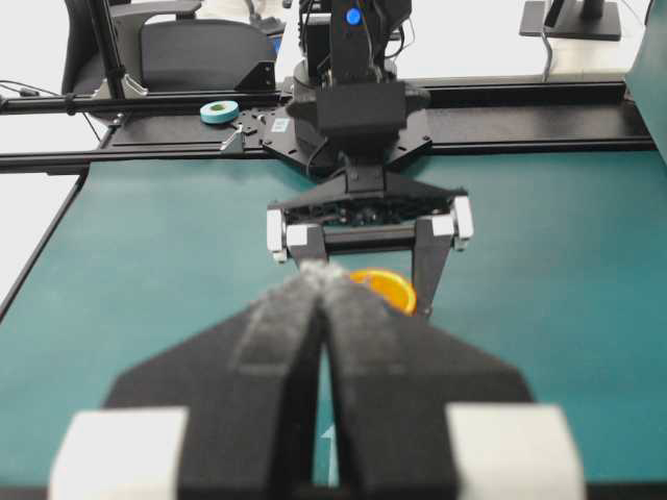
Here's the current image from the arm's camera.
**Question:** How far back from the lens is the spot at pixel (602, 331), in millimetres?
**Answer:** 429 millimetres

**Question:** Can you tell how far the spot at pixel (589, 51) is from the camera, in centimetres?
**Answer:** 89.2 centimetres

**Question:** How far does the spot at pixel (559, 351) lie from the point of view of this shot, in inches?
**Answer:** 16.4 inches

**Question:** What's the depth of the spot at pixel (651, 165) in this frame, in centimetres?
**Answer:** 59.5 centimetres

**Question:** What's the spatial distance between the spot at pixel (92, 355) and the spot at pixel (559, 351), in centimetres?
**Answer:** 29.1 centimetres

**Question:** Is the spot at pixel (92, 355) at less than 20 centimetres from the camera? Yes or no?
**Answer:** No

